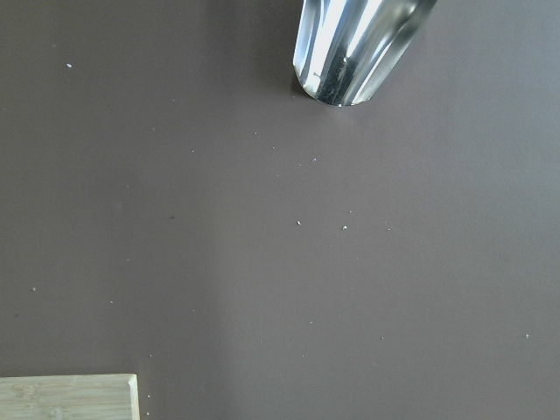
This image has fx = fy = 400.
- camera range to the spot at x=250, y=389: 35.7 cm
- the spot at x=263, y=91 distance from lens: 33.5 cm
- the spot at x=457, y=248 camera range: 35.3 cm
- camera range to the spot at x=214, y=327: 35.1 cm
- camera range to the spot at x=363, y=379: 36.0 cm
